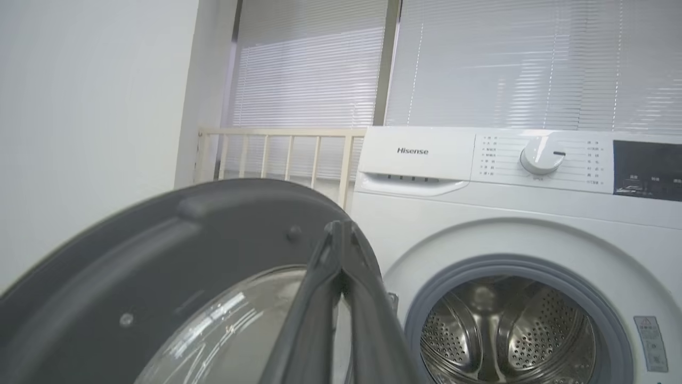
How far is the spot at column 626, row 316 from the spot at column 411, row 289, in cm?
29.9 centimeters
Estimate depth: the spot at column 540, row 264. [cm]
38.1 centimeters
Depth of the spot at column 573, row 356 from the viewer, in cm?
40.8 centimeters
